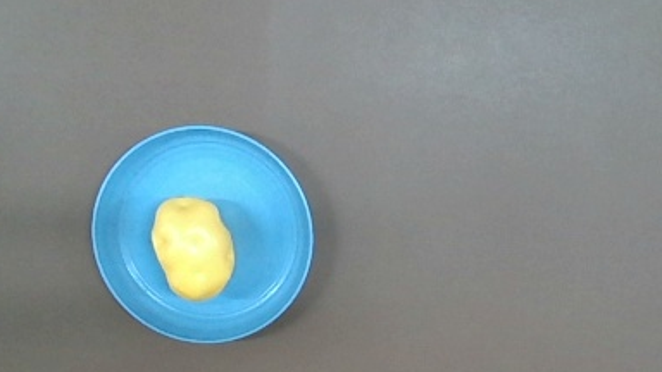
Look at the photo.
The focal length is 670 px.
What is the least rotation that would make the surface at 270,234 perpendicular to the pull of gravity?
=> Around 7 degrees
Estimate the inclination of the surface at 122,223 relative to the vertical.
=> Around 72 degrees
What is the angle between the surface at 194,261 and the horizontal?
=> Around 9 degrees
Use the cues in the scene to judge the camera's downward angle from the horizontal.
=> Around 84 degrees
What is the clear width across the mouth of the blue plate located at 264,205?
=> Around 18 cm
